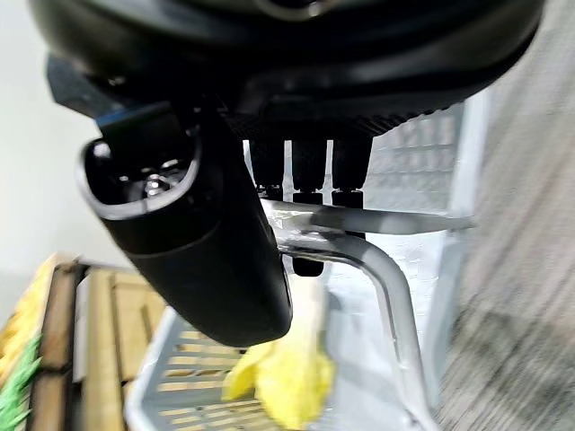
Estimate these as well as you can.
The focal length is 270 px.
1. What is the depth value of point [493, 405]? (Unit: centimetres) Number only.
51.3
2. What is the depth value of point [508, 398]? (Unit: centimetres) Number only.
50.0
3. What is the depth value of point [253, 204]? (Unit: centimetres) Number only.
6.5
4. What is the depth value of point [509, 291]? (Unit: centimetres) Number only.
54.3
